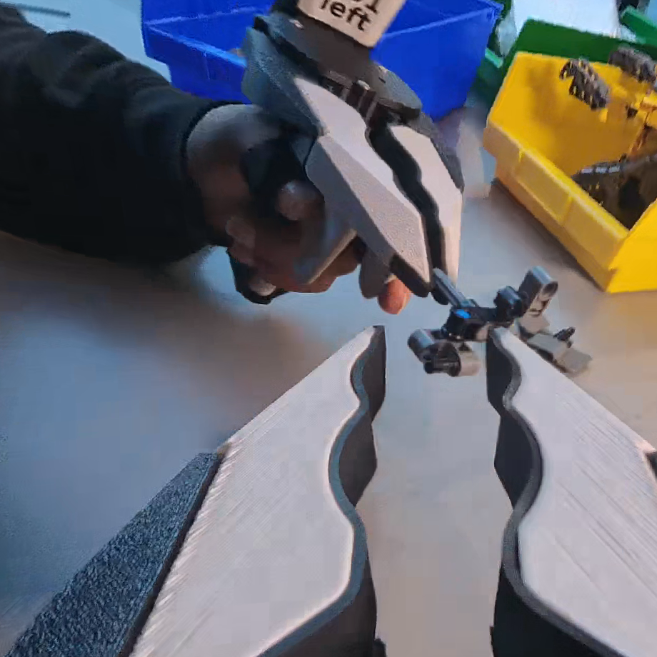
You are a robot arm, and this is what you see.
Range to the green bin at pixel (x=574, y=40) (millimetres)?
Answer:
In camera coordinates, the green bin at pixel (x=574, y=40) has a depth of 630 mm.
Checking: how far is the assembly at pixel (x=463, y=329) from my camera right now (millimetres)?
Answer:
The estimated depth of the assembly at pixel (x=463, y=329) from the camera is 159 mm.
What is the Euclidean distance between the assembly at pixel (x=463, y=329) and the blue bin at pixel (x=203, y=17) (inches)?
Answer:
The distance from the assembly at pixel (x=463, y=329) to the blue bin at pixel (x=203, y=17) is 20.5 in.
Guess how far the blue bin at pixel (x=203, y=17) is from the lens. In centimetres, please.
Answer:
The depth of the blue bin at pixel (x=203, y=17) is 58.1 cm.
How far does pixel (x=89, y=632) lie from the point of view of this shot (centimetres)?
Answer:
In camera coordinates, pixel (x=89, y=632) has a depth of 7.0 cm.
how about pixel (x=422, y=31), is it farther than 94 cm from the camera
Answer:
no
